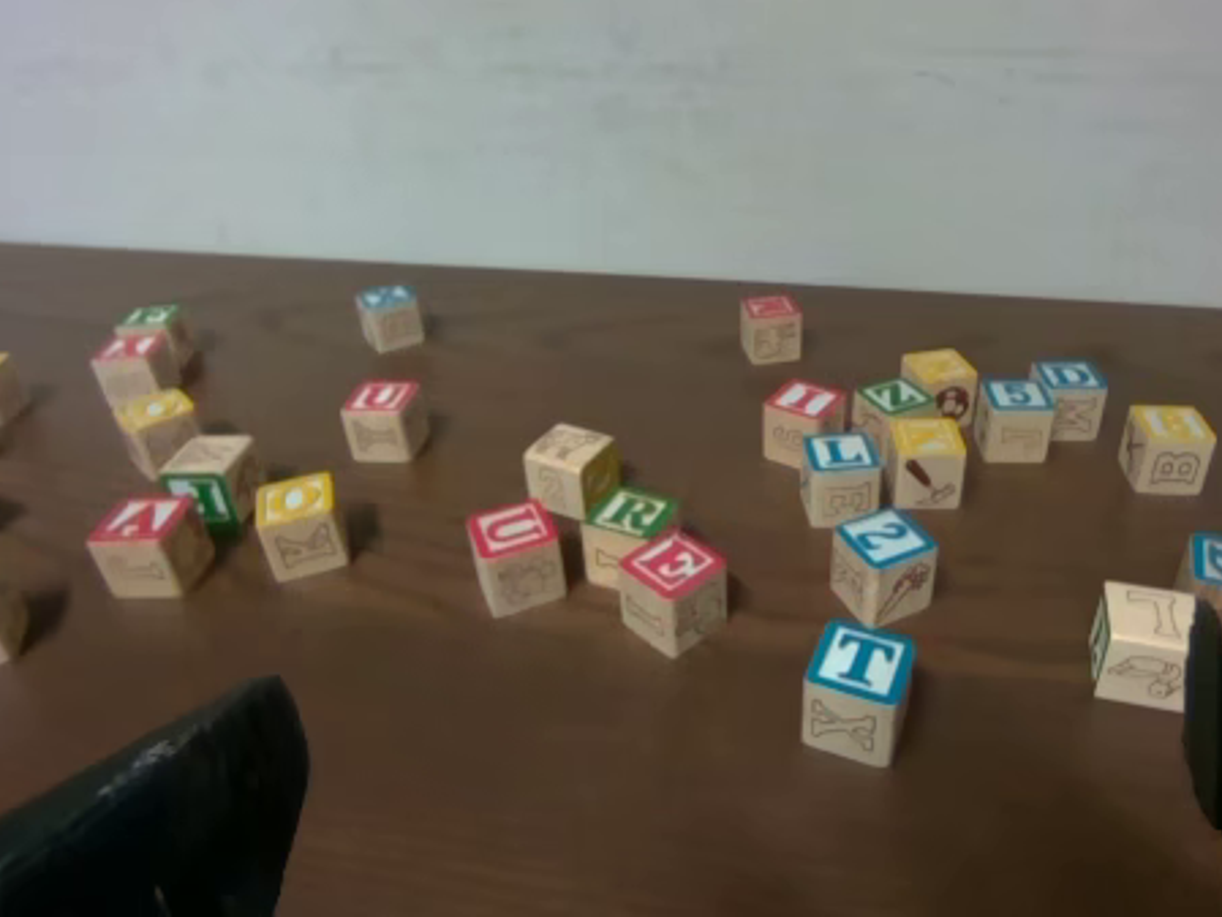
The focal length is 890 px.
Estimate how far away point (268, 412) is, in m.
0.485
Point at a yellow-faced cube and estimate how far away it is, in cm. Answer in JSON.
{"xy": [1168, 439], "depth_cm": 39.5}
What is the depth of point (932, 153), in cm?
56.4
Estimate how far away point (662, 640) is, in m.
0.325
